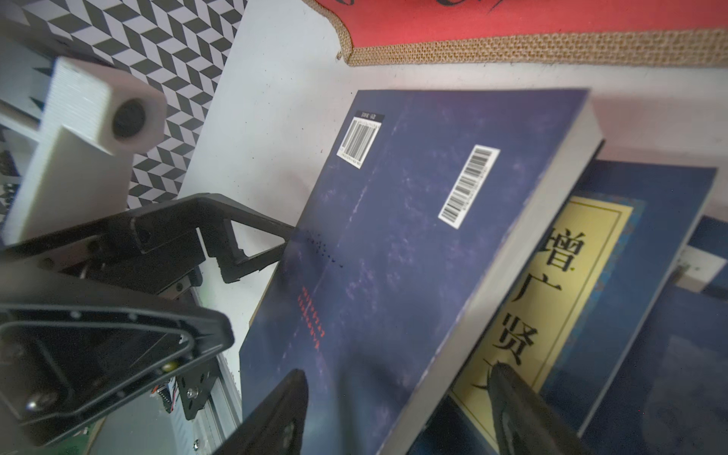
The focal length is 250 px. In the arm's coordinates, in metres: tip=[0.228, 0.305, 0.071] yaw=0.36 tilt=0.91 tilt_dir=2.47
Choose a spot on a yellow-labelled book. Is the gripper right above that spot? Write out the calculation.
Yellow-labelled book: pixel (559, 276)
Where the gripper would land: (381, 380)
Offset right in the picture ≈ 0.060 m
Offset up in the picture ≈ 0.035 m
Picture right, in the arm's axes = (cos(yaw), sin(yaw)) = (cos(0.36), sin(0.36)) = (0.936, 0.352)
Picture up, in the arm's axes = (-sin(yaw), cos(yaw)) = (-0.352, 0.936)
Move = offset right × picture right + offset up × picture up = 0.060 × (0.936, 0.352) + 0.035 × (-0.352, 0.936) = (0.044, 0.054) m
New position = tip + move = (0.228, 0.305) + (0.044, 0.054) = (0.272, 0.359) m
Length of the move = √(0.044² + 0.054²) = 0.070 m
Lined up (within 0.02 m)? 0.070 ≥ 0.02, so no
